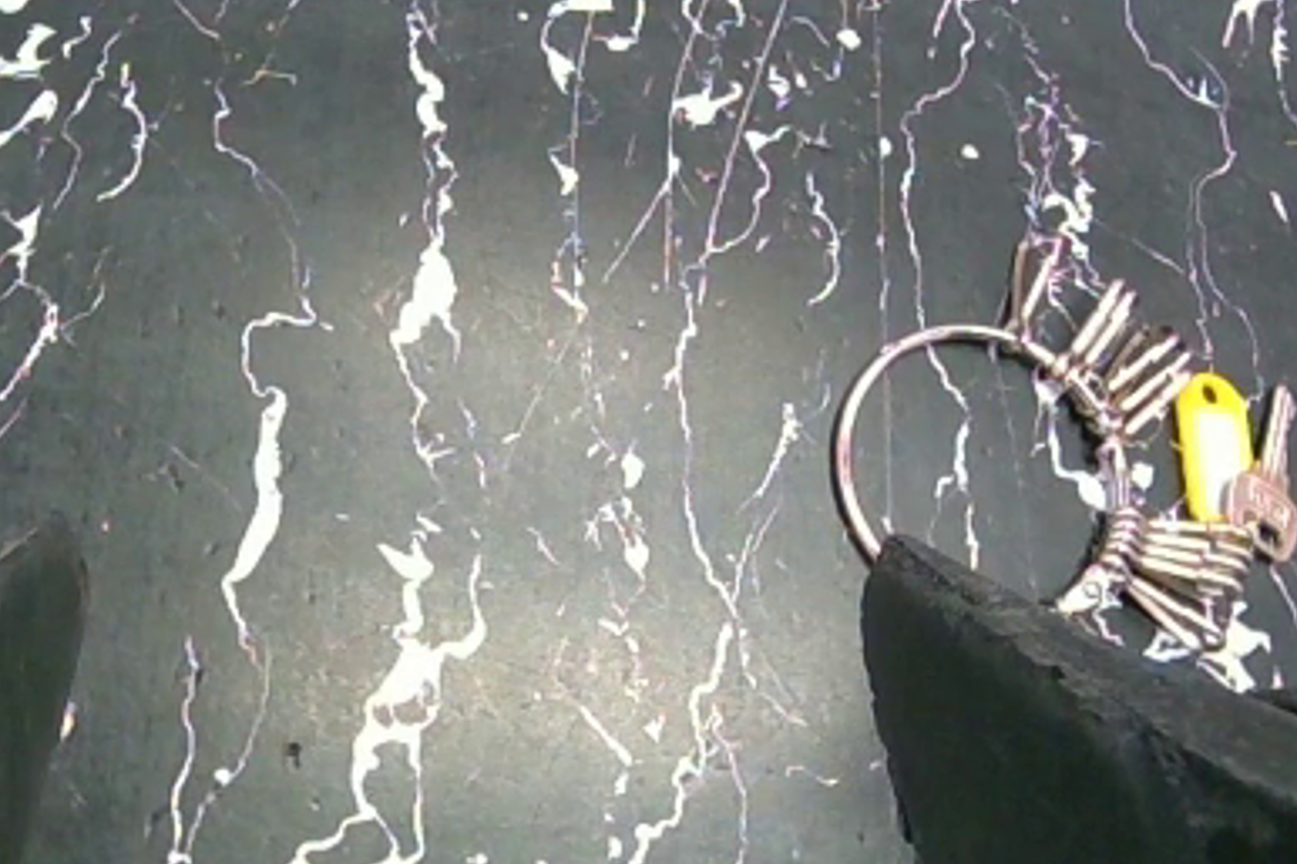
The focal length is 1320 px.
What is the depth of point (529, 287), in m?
0.347
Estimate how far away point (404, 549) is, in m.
0.319
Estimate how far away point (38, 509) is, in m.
0.307
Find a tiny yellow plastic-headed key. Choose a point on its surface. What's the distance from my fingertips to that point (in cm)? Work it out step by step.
Where the fingertips would meet: at (466, 557), depth ≈ 14.9 cm
Tiny yellow plastic-headed key: at (1214, 411), depth ≈ 36.8 cm
Forward = object depth - fingertip depth = 36.8 - 14.9 = 21.9 cm
Right of the fingertips ≈ 20.8 cm
Down from the fingertips ≈ -1.3 cm
Total distance = sqrt(forward^2 + right^2 + down^2) = sqrt(21.9^2 + 20.8^2 + (-1.3)^2) = 30.2 cm
